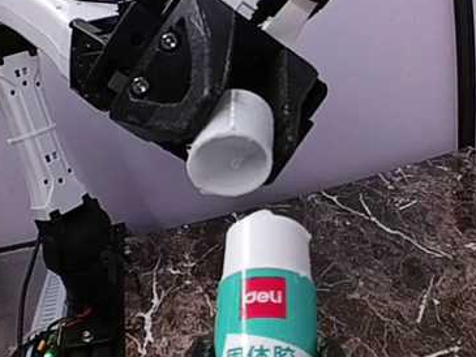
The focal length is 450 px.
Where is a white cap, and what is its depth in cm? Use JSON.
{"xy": [232, 150], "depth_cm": 12.4}
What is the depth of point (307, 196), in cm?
78.1
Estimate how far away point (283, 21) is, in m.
0.207
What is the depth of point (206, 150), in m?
0.123
